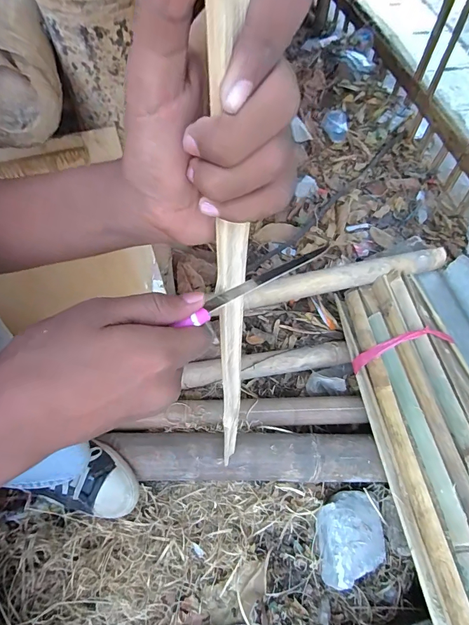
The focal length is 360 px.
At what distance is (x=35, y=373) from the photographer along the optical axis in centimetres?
17.3

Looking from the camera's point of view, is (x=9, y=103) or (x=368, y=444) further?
(x=368, y=444)

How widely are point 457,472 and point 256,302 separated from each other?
1.361 feet

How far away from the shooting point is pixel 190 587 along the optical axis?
0.510m

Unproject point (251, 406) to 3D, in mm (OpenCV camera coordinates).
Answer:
(30, 178, 643)

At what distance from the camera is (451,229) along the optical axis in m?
1.006

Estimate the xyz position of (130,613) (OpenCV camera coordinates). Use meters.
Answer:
(-0.148, 0.431, 0.459)

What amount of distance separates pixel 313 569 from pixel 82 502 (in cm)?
37.9

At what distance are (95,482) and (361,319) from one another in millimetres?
543

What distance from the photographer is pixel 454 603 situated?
38.7 cm

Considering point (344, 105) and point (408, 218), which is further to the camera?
point (344, 105)

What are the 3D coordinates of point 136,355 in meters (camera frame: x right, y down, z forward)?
(-0.049, 0.023, 0.180)

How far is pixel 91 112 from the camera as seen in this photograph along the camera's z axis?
0.395 metres

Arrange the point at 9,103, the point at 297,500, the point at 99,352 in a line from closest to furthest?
the point at 99,352 → the point at 9,103 → the point at 297,500

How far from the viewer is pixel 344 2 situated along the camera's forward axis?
4.873 ft

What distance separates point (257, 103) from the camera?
14.7 cm

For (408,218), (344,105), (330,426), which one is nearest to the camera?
(330,426)

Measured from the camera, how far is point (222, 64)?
0.140m

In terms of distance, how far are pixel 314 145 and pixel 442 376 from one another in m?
0.802

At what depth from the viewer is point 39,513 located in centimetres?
55.1

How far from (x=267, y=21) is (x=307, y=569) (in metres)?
0.658

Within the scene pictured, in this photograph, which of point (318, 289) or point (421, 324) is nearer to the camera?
point (421, 324)

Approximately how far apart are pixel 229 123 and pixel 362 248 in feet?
2.857
